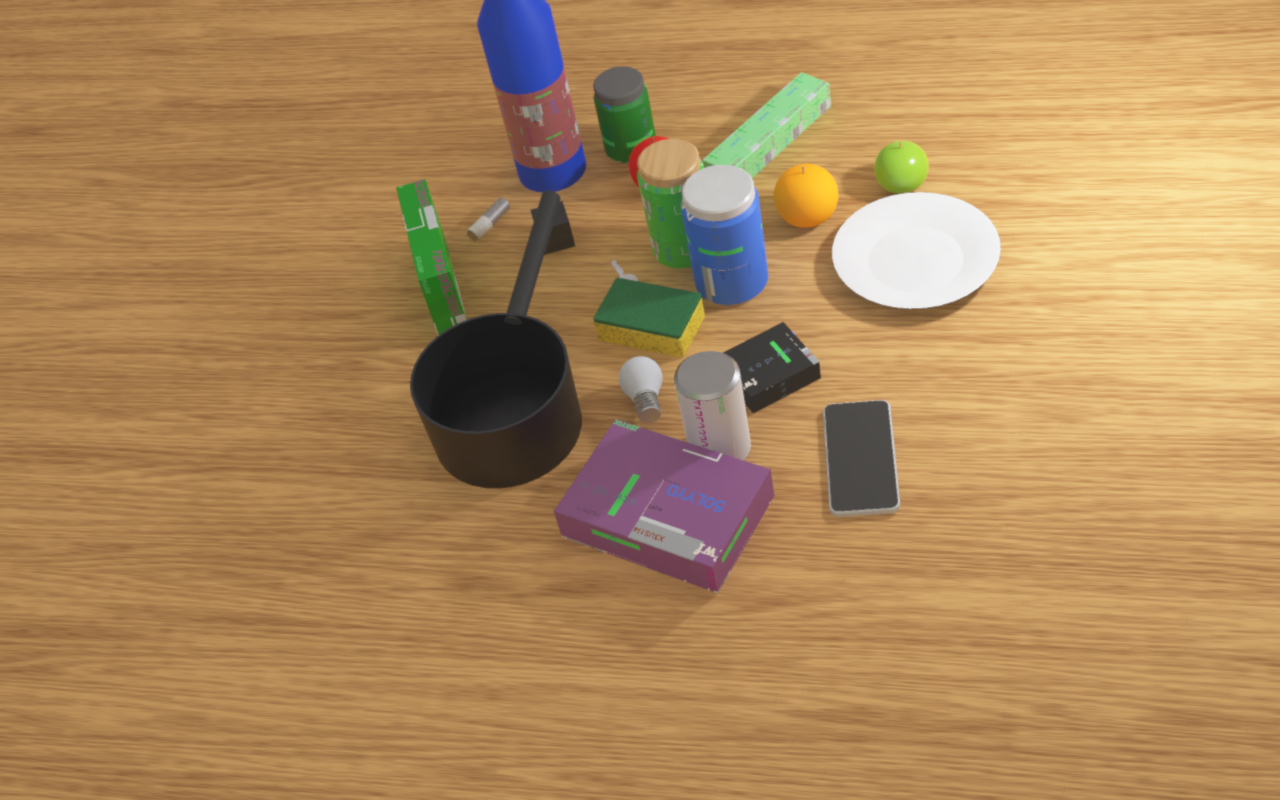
<question>the depth at the battery at (488, 219)?</question>
<answer>1.95 m.</answer>
<question>How far from the camera would you say the jar at (724, 234) is?</question>
<answer>1.73 m.</answer>
<question>Check: the box at (665, 504) nearer than 3 m to camera?</question>
<answer>Yes.</answer>
<question>Tell me the distance from the viewpoint to the can at (713, 403).</question>
<answer>1.57 m.</answer>
